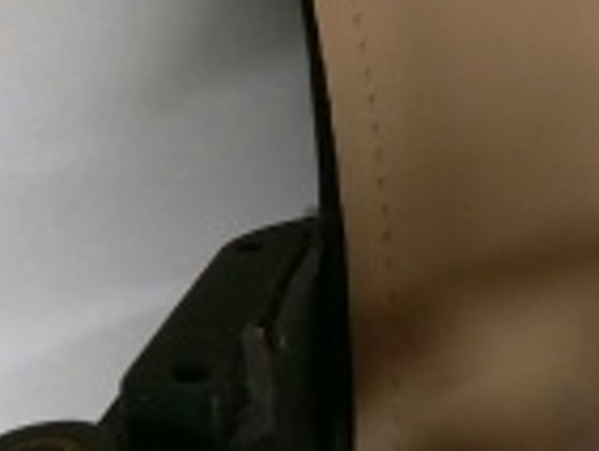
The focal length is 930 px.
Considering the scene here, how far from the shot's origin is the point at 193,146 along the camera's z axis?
5.90 inches

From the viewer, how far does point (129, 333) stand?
0.155 meters

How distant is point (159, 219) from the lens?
0.152 meters

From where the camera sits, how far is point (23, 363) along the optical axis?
15.7 centimetres

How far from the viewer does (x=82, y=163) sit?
0.498ft

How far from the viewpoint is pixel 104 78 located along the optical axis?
0.491 ft

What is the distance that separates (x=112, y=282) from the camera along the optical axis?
15.4 centimetres

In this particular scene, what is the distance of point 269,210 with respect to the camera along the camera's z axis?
0.151m

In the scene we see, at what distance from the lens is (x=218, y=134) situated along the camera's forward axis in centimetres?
14.9

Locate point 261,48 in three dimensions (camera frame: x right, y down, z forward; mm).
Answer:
(-5, -27, 147)
